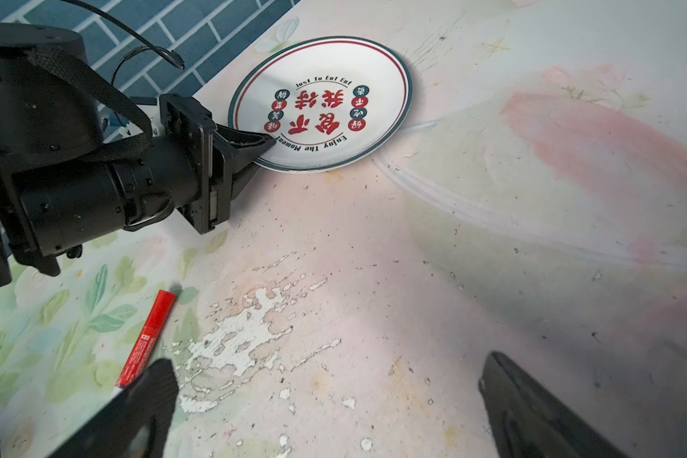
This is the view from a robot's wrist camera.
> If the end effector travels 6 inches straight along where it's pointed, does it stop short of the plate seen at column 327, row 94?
Yes.
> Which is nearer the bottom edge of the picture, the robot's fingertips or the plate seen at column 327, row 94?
The robot's fingertips.
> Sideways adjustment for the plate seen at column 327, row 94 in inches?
0.3 to the right
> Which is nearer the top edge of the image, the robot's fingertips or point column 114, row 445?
The robot's fingertips.
